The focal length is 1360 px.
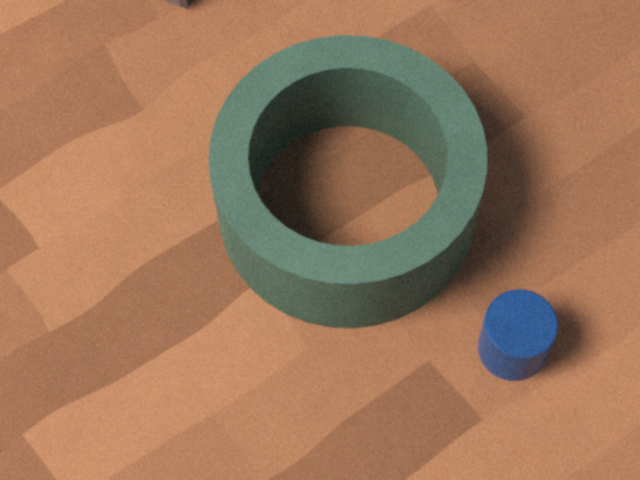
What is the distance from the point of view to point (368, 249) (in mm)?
504

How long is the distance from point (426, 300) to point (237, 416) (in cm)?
8.8

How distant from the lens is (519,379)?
530 mm

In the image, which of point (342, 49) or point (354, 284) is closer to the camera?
point (354, 284)

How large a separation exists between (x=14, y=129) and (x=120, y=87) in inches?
1.90

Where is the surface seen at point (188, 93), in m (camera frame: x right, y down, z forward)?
(-0.056, -0.063, 0.586)

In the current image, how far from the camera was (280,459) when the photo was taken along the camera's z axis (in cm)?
52.1

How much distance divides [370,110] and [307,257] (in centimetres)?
8.9

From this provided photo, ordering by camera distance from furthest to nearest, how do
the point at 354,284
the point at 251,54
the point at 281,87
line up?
the point at 251,54, the point at 281,87, the point at 354,284

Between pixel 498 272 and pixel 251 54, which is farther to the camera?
pixel 251 54

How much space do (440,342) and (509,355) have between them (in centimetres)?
4.0

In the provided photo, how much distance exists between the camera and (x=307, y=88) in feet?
1.78

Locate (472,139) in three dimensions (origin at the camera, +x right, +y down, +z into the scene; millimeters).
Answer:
(58, -38, 521)

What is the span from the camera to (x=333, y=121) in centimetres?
57.4

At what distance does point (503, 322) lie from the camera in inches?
20.12

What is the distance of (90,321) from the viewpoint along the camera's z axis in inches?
21.46

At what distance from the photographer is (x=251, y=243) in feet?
1.66

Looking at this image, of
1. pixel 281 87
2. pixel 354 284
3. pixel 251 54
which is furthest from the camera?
pixel 251 54

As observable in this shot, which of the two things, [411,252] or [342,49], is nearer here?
[411,252]

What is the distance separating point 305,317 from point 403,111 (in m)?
0.09

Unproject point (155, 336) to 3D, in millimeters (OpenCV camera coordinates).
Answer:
(-65, 38, 542)

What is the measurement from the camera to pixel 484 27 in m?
0.60

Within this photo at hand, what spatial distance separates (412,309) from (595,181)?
9.7cm
